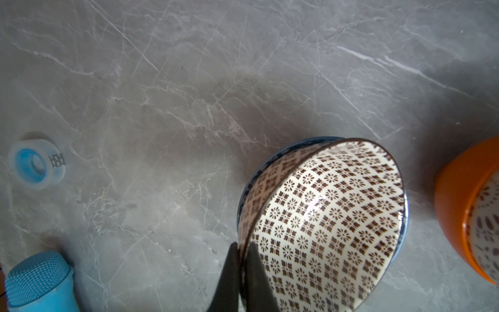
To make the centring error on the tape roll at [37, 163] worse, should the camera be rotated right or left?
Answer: right
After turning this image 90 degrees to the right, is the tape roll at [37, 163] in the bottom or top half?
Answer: top
